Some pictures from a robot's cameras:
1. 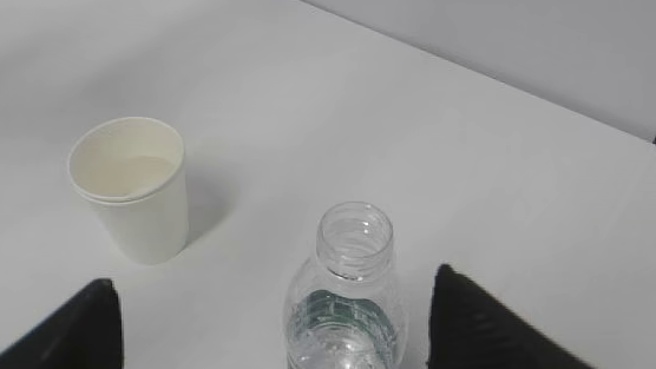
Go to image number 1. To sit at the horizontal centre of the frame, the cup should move right.
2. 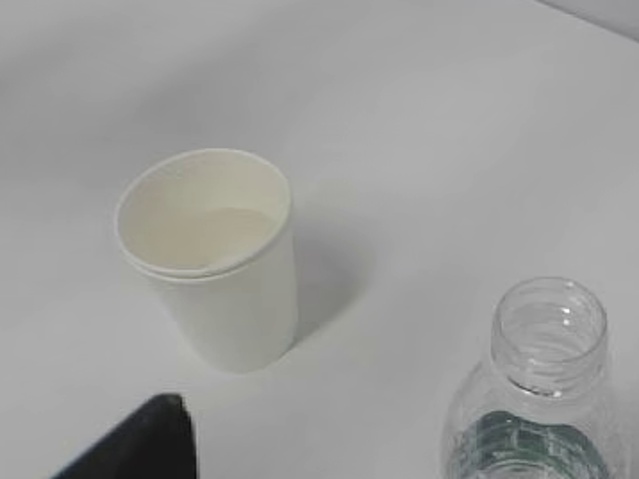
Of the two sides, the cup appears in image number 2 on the left.
